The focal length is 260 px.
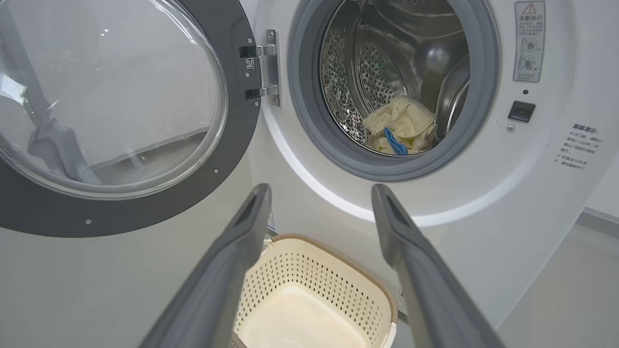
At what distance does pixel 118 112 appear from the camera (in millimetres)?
344

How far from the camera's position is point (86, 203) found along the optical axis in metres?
0.339

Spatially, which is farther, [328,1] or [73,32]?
[328,1]

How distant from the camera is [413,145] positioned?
521 mm

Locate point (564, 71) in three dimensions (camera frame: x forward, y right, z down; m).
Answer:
(0.240, 0.251, -0.102)

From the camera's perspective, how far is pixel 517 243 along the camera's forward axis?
315mm

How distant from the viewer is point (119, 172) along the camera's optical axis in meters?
0.359

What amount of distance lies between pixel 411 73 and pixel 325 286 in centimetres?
60.2

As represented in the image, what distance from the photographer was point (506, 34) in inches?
10.46

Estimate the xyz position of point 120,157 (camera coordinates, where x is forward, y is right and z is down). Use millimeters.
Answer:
(356, -268, -24)

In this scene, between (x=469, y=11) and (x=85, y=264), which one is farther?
(x=85, y=264)

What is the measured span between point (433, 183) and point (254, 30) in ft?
1.322

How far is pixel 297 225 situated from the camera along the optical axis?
1.968 ft

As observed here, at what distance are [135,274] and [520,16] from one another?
83.0 centimetres

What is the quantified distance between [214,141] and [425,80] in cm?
57.1

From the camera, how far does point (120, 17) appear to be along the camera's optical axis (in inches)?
12.51

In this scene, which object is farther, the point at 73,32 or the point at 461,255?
the point at 461,255

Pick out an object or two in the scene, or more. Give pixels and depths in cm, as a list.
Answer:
- basket (311, 262): 53.3 cm
